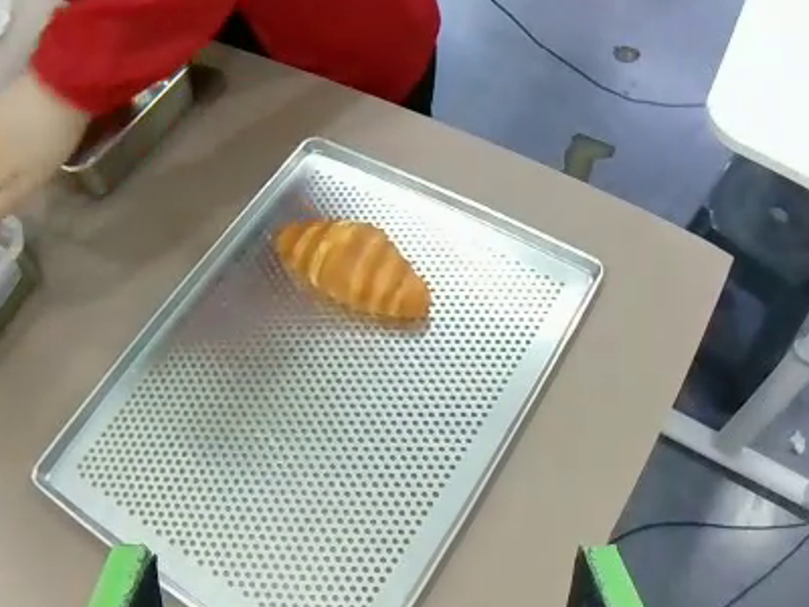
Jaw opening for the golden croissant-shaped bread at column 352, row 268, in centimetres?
7.0
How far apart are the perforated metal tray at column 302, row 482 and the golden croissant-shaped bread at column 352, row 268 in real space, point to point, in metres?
0.171
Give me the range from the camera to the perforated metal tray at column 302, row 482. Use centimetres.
53.9
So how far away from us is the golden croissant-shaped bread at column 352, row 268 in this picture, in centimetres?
57.4
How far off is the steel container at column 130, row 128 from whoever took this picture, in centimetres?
65.5
